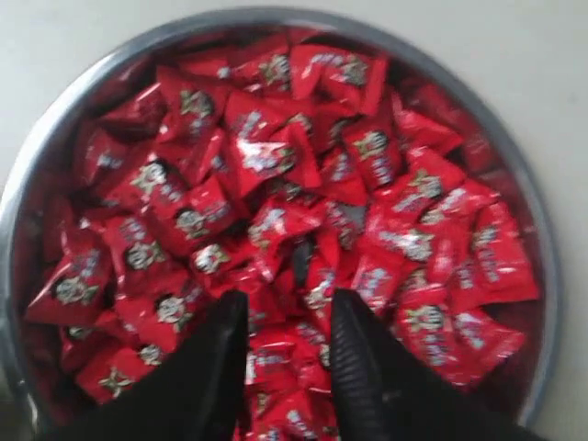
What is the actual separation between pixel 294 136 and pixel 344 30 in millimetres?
51

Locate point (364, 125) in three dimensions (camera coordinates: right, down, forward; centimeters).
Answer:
(3.2, -3.4, 20.5)

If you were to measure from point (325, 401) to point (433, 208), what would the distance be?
10.2 centimetres

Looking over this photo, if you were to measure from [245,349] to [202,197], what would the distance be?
10.0 cm

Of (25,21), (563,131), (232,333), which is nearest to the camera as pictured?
(232,333)

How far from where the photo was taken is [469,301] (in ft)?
0.703

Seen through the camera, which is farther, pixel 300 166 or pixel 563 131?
pixel 563 131

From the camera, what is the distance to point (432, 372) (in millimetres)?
78

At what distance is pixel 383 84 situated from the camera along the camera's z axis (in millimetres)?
205

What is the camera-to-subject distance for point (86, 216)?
0.656ft

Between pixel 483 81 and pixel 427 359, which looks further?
pixel 483 81

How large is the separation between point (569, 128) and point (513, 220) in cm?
8.0

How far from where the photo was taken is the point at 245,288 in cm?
19.8

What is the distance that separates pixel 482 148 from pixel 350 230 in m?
0.071

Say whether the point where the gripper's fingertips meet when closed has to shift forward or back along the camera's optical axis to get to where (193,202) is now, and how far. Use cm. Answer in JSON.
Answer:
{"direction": "forward", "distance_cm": 7.9}

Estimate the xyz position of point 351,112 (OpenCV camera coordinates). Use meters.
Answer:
(0.026, -0.039, 0.202)

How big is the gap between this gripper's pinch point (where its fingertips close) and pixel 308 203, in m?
0.097

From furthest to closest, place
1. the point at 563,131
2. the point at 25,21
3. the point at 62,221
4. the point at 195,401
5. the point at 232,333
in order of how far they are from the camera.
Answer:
the point at 563,131
the point at 25,21
the point at 62,221
the point at 232,333
the point at 195,401

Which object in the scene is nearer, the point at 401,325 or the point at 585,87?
the point at 401,325

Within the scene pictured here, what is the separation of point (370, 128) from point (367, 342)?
135 millimetres

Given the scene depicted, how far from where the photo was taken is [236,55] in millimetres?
205

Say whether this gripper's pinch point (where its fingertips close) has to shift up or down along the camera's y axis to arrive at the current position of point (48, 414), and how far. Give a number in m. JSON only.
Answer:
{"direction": "down", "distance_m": 0.051}

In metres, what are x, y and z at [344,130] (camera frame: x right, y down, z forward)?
(0.023, -0.032, 0.202)

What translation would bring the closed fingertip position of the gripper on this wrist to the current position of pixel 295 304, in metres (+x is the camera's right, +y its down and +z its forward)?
(0.002, 0.016, 0.091)

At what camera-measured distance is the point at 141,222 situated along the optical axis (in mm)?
203

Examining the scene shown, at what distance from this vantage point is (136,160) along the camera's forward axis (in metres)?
0.207

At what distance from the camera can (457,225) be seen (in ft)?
0.708
